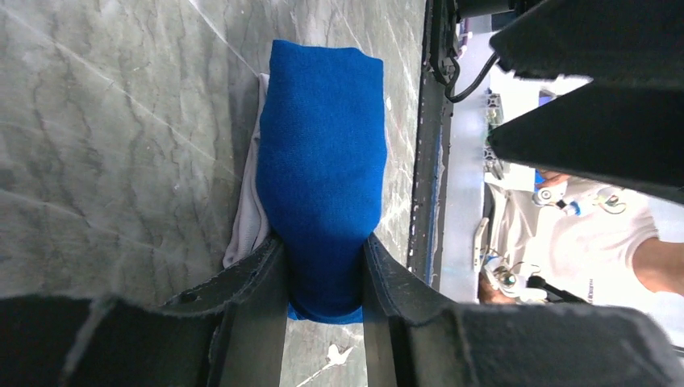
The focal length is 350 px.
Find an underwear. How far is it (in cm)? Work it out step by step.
Location: (323, 145)
Endpoints: (290, 301), (338, 48)
Apparent size = √((338 − 290)² + (301 − 48)²) = 258 px
True size ≈ 9.4 cm
Depth = focal length × true size / apparent size = 350 × 9.4 / 258 = 12.8 cm
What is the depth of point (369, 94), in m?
0.12
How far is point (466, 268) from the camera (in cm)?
62.9
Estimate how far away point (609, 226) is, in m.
1.01
